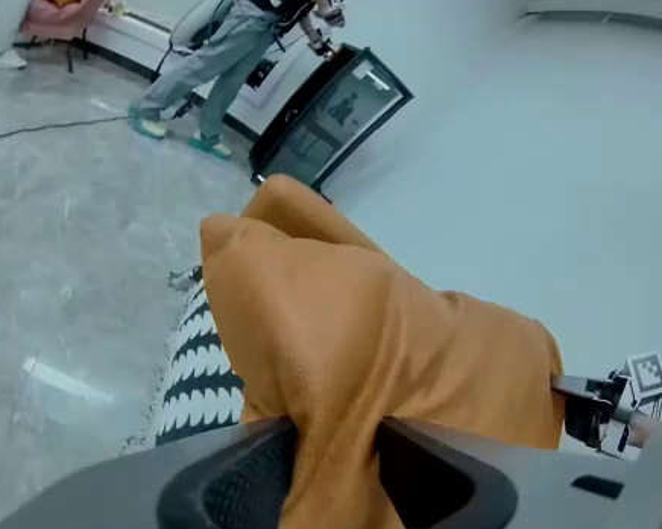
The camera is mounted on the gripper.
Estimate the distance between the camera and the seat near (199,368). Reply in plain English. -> From the lens, the seat near (199,368) is about 0.28 m away.
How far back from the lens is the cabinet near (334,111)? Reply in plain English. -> Along the camera's viewing axis, the cabinet near (334,111) is 1.25 m out.
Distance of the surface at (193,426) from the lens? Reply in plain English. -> Measured from the camera, the surface at (193,426) is 0.21 m away.
